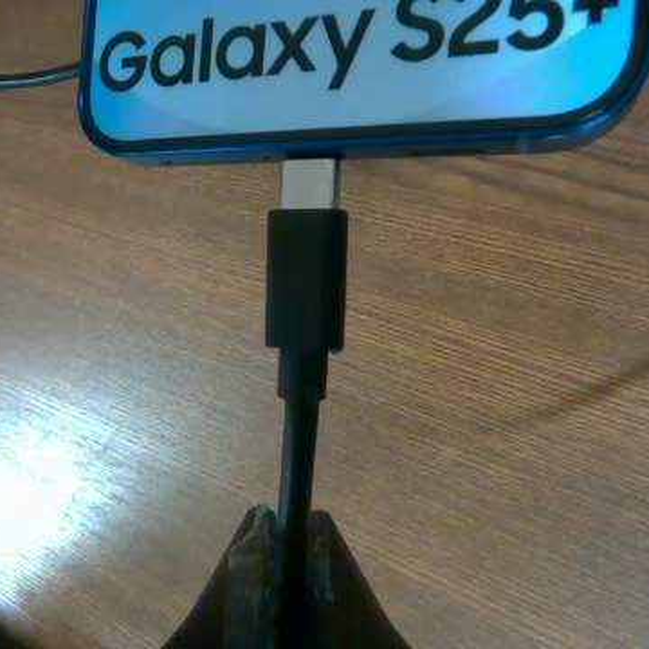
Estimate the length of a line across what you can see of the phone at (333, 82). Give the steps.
True span ~ 7.5 cm
Opposite edges: (80, 82), (642, 82)
Span in the image = 642 - 80 = 562 px
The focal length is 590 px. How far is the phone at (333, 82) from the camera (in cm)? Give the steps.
Depth = focal length * true span / span in the image = 590 * 7.5 / 562 = 7.9 cm
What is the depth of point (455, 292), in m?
0.262
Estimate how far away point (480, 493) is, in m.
0.248
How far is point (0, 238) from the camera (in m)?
0.380
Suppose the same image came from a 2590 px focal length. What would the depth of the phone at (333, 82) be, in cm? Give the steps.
Depth = focal length * true span / span in the image = 2590 * 7.5 / 562 = 34.6 cm
